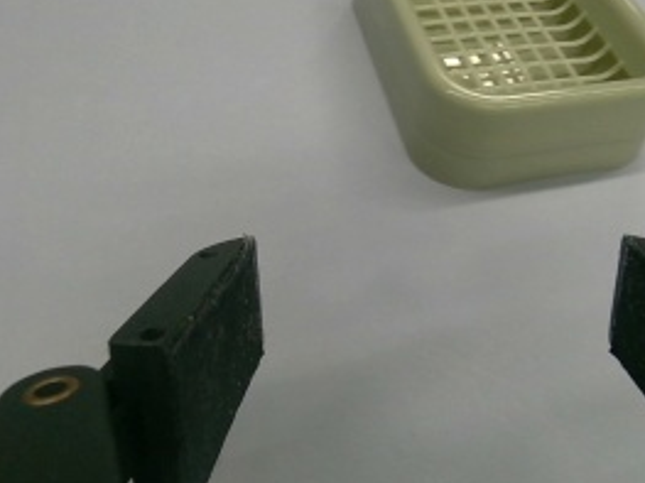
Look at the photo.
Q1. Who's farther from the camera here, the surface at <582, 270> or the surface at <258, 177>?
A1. The surface at <258, 177>

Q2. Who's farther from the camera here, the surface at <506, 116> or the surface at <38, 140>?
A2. The surface at <38, 140>

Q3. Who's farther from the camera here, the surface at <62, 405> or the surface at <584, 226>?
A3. The surface at <584, 226>

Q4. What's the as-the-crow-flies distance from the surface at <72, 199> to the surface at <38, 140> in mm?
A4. 30 mm

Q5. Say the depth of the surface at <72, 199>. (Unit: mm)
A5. 168 mm

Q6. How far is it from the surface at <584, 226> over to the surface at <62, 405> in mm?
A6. 147 mm

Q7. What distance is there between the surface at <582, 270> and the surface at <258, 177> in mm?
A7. 103 mm

